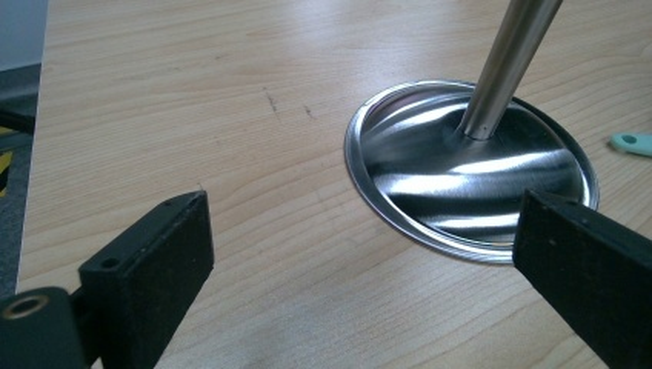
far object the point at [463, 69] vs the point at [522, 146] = point at [463, 69]
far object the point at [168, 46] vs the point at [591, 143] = point at [168, 46]
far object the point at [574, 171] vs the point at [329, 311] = point at [574, 171]
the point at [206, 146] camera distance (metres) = 0.209
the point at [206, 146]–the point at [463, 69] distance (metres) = 0.204
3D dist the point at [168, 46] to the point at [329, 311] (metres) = 0.256
